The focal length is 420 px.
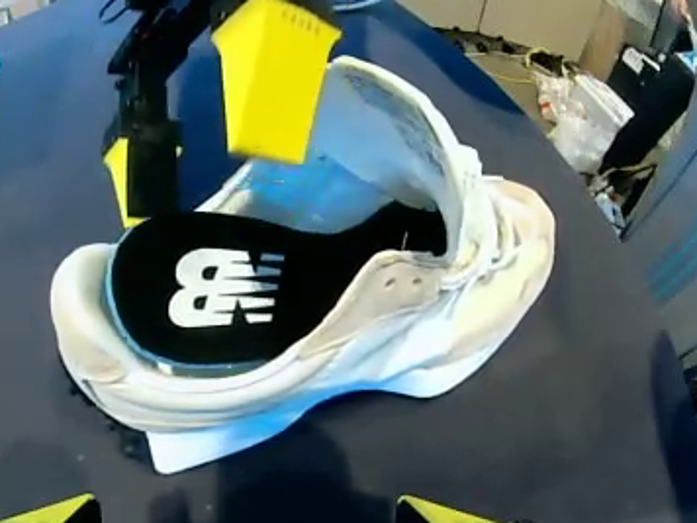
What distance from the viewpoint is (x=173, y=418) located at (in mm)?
134

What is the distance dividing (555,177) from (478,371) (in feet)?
0.763

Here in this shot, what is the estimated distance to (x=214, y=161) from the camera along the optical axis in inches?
12.42

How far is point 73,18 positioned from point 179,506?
30.86 inches

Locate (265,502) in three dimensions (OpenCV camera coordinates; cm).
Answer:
(-3.8, 12.1, 18.1)

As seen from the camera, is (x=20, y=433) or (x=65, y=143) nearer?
(x=20, y=433)

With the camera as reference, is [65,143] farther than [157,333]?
Yes

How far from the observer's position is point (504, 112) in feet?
1.371

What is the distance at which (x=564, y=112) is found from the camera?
1797 millimetres

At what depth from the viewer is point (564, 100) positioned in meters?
1.877

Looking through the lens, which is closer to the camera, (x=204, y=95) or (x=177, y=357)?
(x=177, y=357)

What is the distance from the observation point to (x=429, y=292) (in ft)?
0.498

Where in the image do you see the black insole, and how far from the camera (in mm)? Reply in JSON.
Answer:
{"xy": [212, 283], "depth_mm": 145}

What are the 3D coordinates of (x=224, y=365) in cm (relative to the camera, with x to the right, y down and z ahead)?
(-4.2, 3.5, 13.4)

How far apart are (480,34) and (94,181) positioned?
2.581 m

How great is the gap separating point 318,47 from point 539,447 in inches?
9.35

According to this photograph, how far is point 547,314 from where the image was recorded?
0.900 feet

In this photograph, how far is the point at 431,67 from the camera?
453 mm
